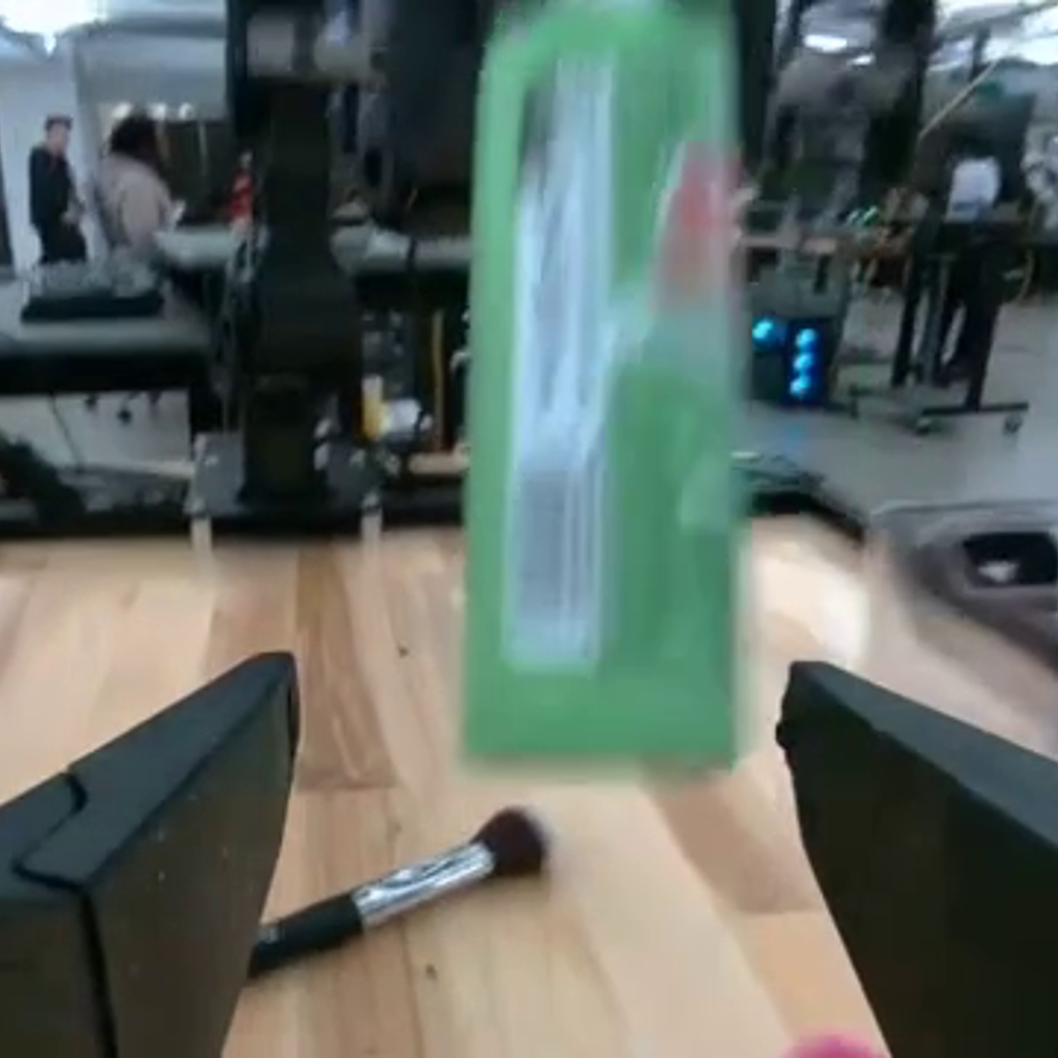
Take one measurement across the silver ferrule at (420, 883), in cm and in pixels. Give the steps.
Actual size ~ 4.6 cm
Edges: (360, 908), (491, 855)
Size in the image = sqrt((491 - 360)**2 + (908 - 855)**2) = 141 px
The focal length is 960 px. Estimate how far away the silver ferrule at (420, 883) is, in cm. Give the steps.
Distance from the camera = focal length * actual size / size in the image = 960 * 4.6 / 141 = 31.3 cm
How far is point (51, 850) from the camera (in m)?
0.063
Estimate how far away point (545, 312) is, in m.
0.159
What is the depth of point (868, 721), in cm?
8.6
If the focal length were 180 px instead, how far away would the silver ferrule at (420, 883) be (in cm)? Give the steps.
Distance from the camera = focal length * actual size / size in the image = 180 * 4.6 / 141 = 5.9 cm
